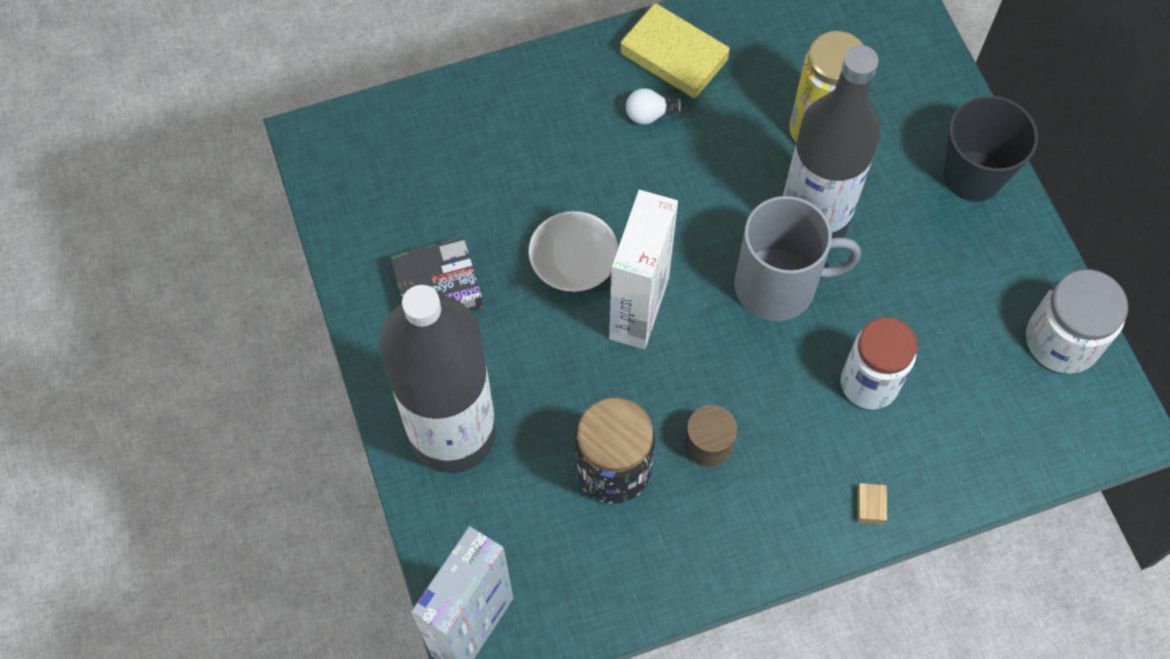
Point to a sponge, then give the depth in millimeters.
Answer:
(674, 52), 1637 millimeters

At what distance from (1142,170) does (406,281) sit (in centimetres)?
90.7

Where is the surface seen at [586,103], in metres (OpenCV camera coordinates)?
(0.001, -0.252, 1.644)

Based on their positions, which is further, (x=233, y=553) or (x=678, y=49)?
(x=233, y=553)

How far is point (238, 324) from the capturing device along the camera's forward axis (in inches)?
89.59

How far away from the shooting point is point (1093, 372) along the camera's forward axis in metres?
1.513

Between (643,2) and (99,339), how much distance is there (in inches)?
41.39

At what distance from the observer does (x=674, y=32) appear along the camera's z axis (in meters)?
1.648

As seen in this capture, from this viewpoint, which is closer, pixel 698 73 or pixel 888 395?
pixel 888 395

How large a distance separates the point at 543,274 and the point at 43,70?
1316 millimetres

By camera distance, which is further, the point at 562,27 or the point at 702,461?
the point at 562,27

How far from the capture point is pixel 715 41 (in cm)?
164.3

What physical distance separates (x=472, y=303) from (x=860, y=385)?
1.320 feet

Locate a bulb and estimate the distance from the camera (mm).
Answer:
(649, 106), 1601 mm

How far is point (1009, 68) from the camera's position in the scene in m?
2.028

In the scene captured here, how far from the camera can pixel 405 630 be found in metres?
2.084

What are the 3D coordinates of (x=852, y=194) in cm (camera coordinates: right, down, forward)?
(26.6, -13.4, 146.8)

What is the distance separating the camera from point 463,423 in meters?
1.356

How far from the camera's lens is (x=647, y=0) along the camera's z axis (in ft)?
8.266
